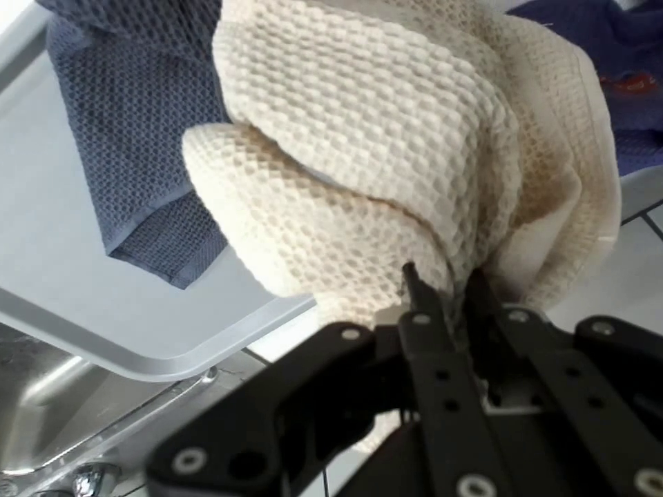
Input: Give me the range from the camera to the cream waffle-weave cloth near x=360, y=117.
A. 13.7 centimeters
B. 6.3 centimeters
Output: A
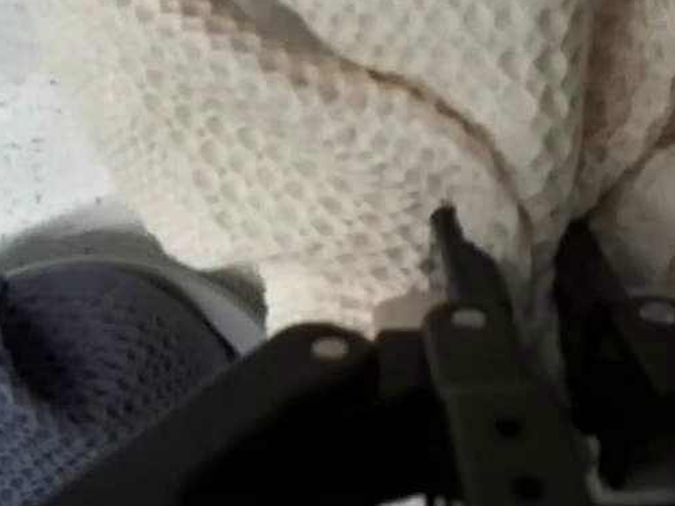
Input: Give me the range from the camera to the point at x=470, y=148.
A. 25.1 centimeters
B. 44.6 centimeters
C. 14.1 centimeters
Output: C
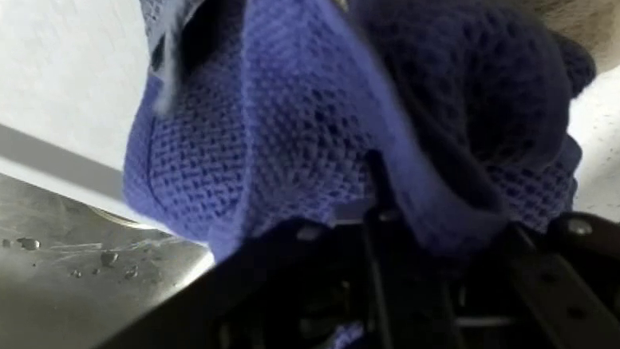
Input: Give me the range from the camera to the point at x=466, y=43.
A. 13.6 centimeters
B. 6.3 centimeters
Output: A
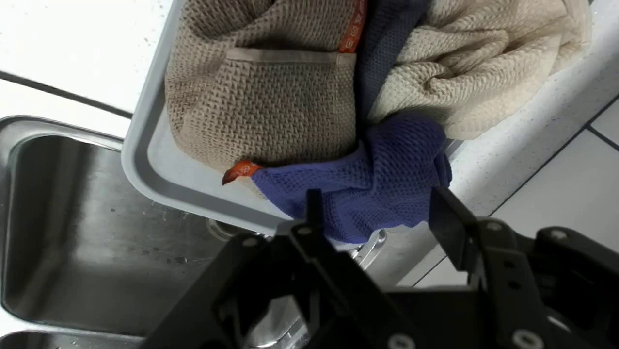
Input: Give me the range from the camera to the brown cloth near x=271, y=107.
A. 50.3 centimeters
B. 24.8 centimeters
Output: B
